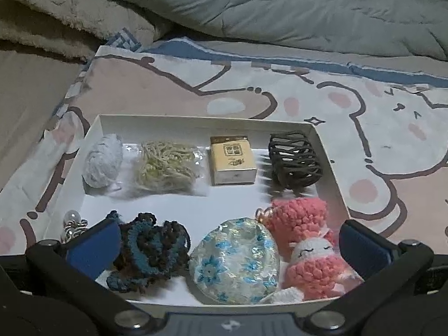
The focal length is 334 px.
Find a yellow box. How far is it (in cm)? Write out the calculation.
Position in the image: (232, 164)
Opposite edges: (210, 161), (254, 159)
Size in pixels = sqrt((254 - 210)^2 + (161 - 159)^2) = 44 px
Physical size: about 5.7 cm
Distance = focal length * physical size / size in pixels = 334 * 5.7 / 44 = 43.3 cm
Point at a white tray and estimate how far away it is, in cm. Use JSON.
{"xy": [203, 120], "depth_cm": 46.5}
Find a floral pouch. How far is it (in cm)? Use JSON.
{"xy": [235, 260], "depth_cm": 31.0}
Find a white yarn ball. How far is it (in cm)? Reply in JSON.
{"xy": [103, 160], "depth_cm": 38.3}
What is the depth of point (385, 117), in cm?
58.8
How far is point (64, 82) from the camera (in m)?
0.600
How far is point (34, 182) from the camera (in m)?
0.374
